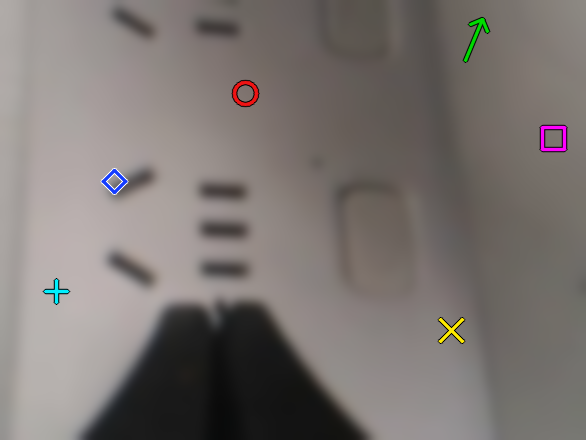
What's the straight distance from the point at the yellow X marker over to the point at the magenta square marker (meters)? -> 0.064 metres.
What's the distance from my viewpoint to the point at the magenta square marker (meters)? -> 0.193 metres.
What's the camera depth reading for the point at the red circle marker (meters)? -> 0.149 metres.
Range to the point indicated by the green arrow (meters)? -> 0.198 metres.
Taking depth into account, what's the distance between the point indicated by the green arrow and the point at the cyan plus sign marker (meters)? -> 0.112 metres.
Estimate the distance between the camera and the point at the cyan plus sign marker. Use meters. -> 0.133 metres.
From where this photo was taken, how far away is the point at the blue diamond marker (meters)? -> 0.140 metres.
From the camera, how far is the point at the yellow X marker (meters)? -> 0.147 metres.
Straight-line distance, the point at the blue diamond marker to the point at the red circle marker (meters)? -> 0.026 metres.
